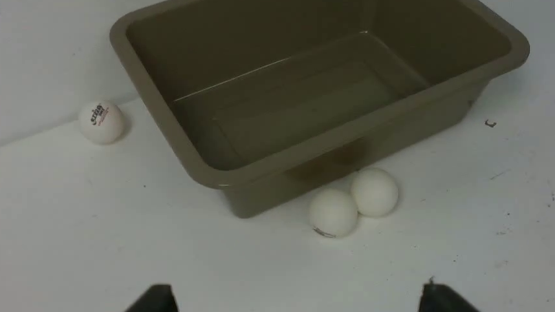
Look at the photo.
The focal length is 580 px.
Measured from the camera, the surface at (173, 287) is 44.8cm away.
Measured from the camera, the surface at (202, 64) is 57.7cm away.
Measured from the camera, the surface at (387, 147) is 50.9cm away.
Measured from the camera, the surface at (376, 26) is 64.6cm away.
Measured from the camera, the surface at (95, 296) is 44.3cm away.
Measured from the camera, the surface at (89, 152) is 54.1cm away.
The camera is separated from the surface at (517, 171) by 52.5cm.
